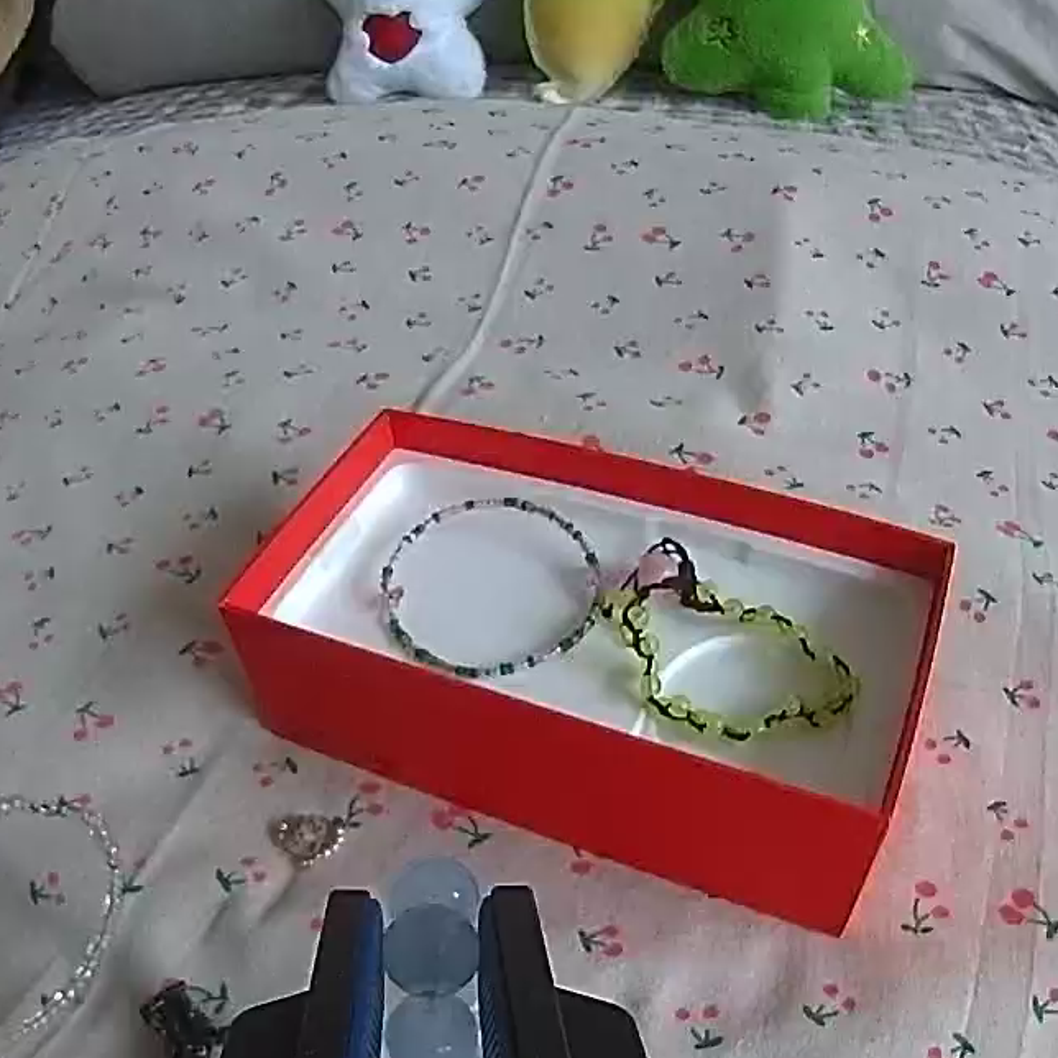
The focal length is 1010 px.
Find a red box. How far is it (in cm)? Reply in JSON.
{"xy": [725, 828], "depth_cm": 22.3}
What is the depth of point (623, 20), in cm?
56.2
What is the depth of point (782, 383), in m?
0.37
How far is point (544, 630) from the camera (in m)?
0.27
